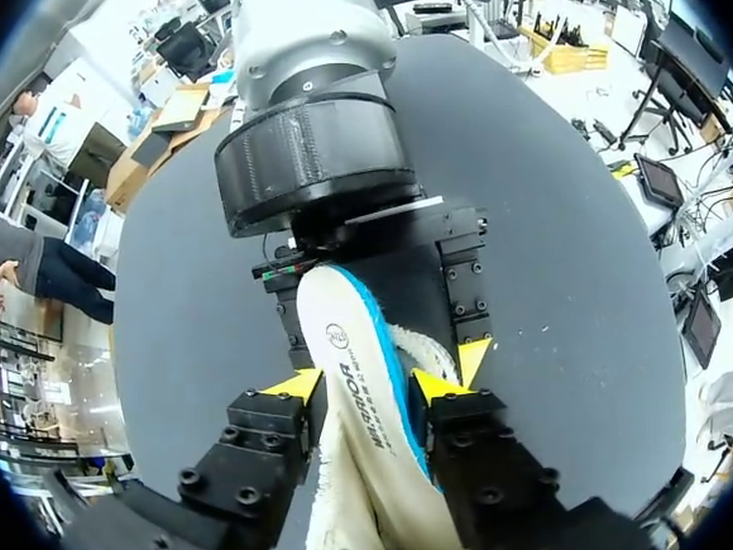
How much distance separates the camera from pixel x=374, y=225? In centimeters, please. Pixel x=374, y=225 sits about 12.4 cm away.
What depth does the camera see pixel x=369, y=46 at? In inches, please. I'd estimate 3.9 in.
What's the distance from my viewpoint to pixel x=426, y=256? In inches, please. Roughly 7.5 in from the viewpoint.
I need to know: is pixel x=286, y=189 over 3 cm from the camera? Yes
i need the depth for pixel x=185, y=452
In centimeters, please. Maybe 19.3 cm.
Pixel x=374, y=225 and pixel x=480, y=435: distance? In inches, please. About 3.9 in apart.
